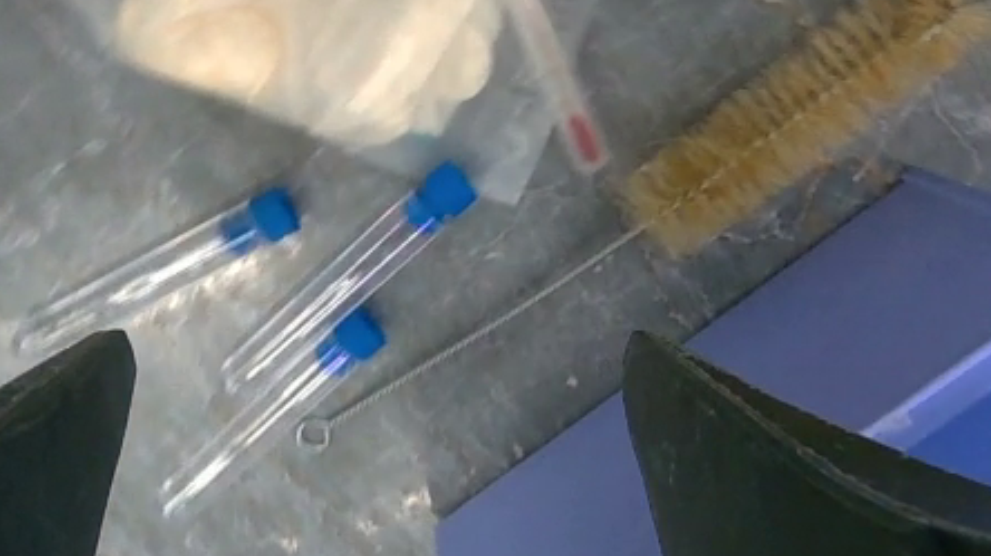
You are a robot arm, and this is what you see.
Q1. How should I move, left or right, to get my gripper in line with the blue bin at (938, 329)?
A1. right

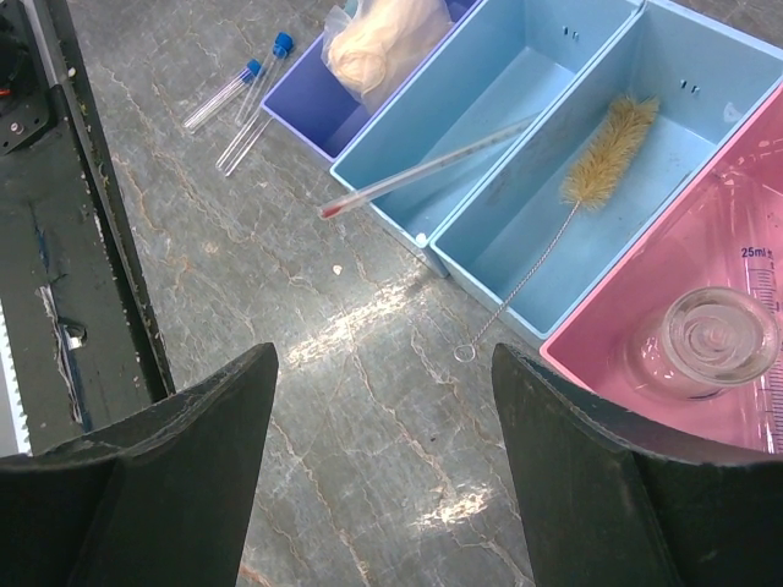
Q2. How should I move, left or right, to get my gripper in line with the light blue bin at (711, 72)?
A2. right

